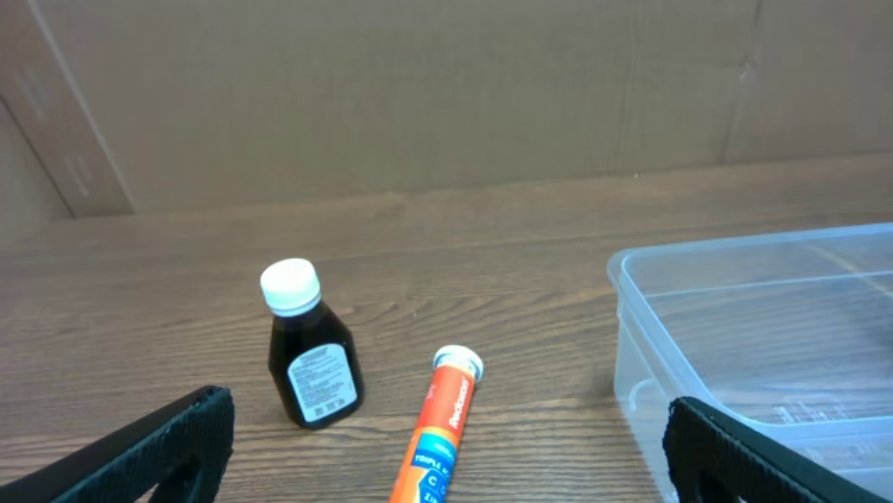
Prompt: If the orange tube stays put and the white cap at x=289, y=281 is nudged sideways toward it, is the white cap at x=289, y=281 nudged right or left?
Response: right

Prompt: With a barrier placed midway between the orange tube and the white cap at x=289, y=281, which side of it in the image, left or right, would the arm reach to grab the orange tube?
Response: right

